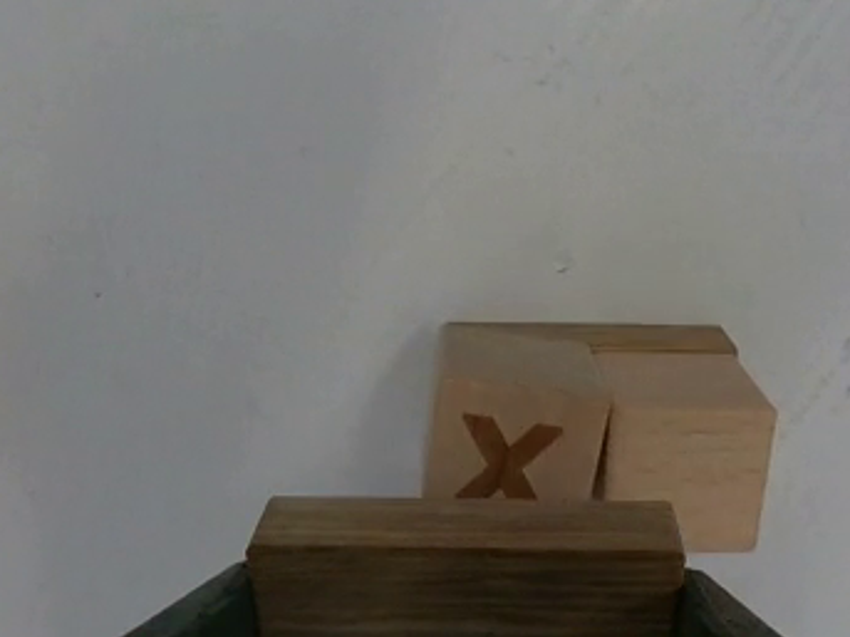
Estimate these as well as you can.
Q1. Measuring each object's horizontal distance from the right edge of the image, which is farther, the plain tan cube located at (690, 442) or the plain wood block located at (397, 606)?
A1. The plain wood block

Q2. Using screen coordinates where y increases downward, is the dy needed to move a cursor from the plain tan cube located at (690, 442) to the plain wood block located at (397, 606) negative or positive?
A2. Positive

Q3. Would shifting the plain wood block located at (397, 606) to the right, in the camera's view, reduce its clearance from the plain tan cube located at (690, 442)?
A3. Yes

